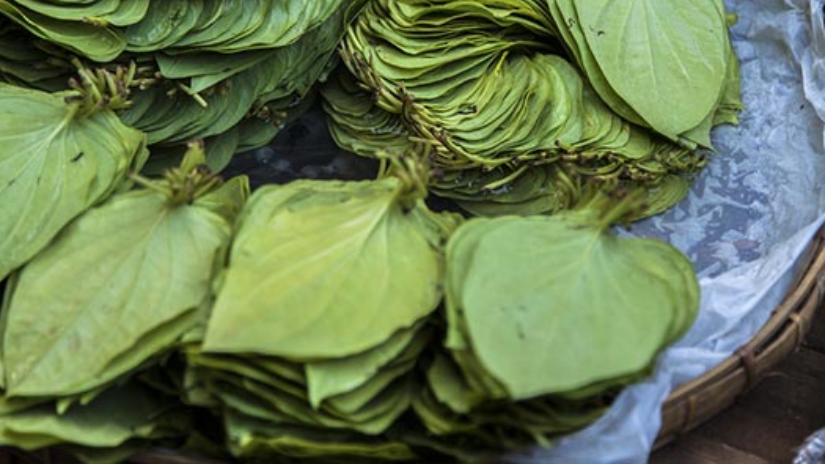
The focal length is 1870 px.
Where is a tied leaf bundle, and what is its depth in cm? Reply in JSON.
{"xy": [541, 57], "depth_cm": 103.4}
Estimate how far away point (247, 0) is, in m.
0.97
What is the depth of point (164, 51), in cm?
96.5
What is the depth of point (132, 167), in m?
0.92
